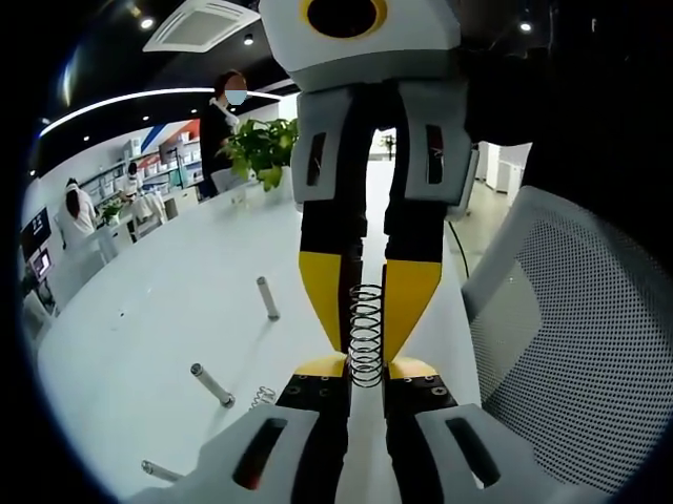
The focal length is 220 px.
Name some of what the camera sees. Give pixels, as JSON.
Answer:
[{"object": "spring", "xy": [365, 334]}]

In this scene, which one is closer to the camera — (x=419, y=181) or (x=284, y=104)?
(x=419, y=181)

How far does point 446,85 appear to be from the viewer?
0.07 m

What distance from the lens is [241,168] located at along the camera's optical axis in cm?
69.4

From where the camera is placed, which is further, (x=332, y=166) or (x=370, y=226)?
(x=370, y=226)

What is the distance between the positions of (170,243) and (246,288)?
0.49 metres

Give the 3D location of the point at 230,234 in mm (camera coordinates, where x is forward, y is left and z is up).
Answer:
(530, 338, 67)

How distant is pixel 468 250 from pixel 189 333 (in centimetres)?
207.2

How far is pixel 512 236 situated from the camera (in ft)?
0.69

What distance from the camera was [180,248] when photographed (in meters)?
0.49

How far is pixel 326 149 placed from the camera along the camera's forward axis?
0.09 m

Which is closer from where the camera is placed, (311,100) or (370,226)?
(311,100)

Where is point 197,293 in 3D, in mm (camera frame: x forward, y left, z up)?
(307, 271, -58)

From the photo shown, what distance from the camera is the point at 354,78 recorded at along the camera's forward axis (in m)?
0.08

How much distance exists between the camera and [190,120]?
3.06m

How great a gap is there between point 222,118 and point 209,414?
159.1 cm

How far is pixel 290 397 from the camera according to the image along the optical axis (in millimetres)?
70

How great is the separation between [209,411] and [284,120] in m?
0.82
